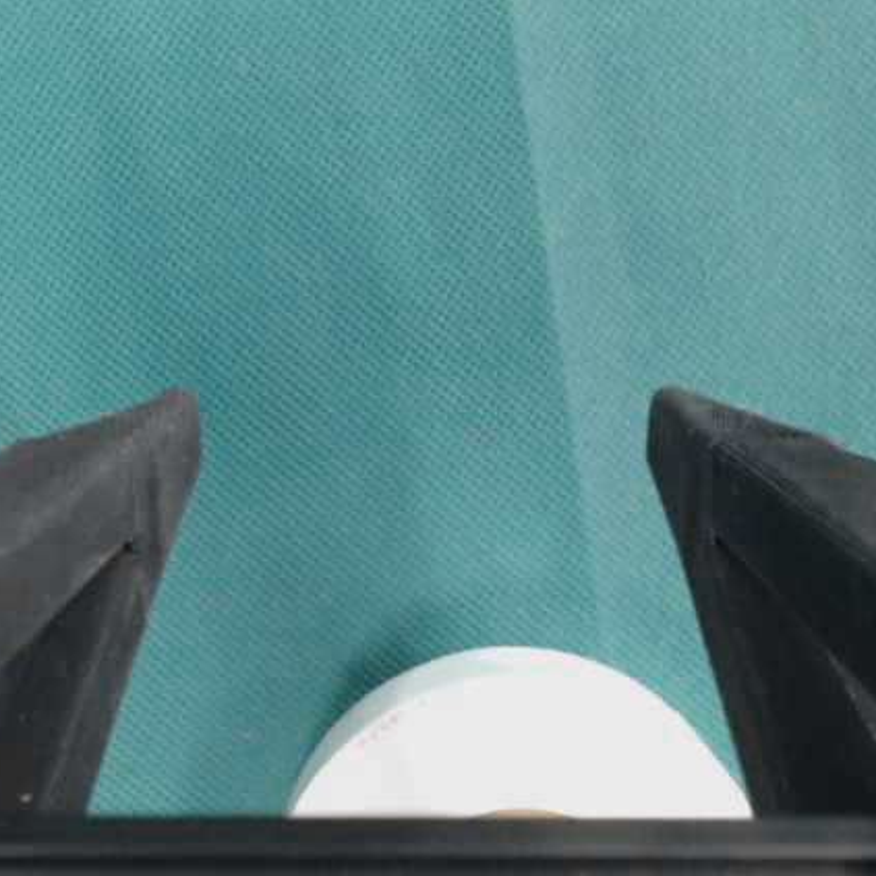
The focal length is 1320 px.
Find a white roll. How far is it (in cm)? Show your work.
Position in the image: (477, 732)
Endpoints: (328, 731), (697, 734)
Apparent size = sqrt((697 - 328)^2 + (734 - 731)^2) = 369 px
Physical size ≈ 5.5 cm
Distance = focal length * physical size / apparent size = 1320 * 5.5 / 369 = 19.7 cm
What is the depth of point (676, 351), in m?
0.207
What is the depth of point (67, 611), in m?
0.137
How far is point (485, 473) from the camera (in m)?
0.207
